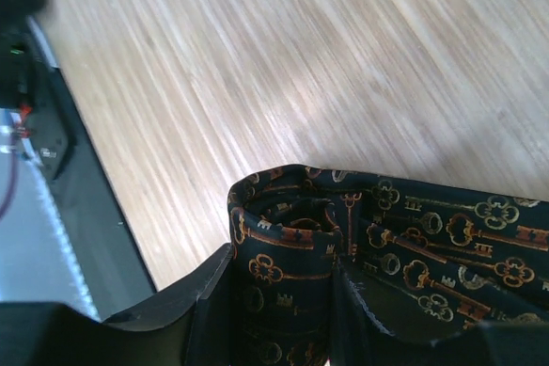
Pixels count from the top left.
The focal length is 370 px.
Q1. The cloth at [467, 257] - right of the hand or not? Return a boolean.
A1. True

